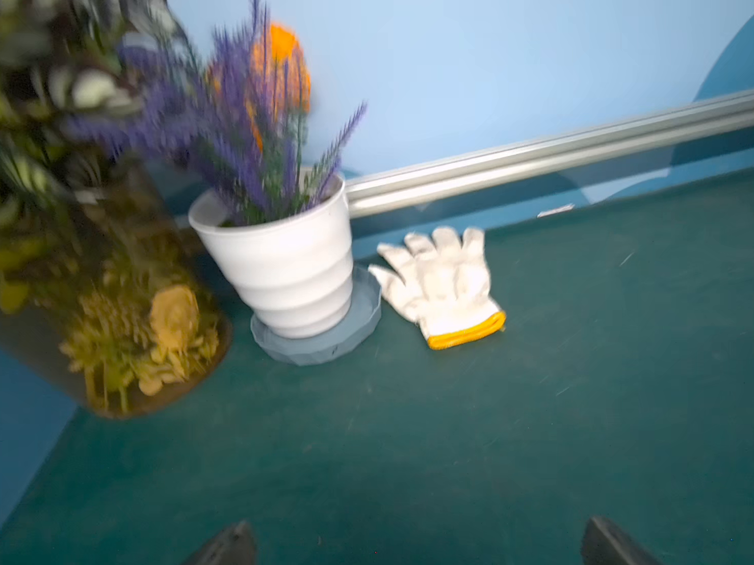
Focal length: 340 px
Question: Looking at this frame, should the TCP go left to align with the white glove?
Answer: no

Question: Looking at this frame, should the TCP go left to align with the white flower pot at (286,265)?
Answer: yes

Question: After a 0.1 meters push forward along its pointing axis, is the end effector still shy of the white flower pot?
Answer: yes

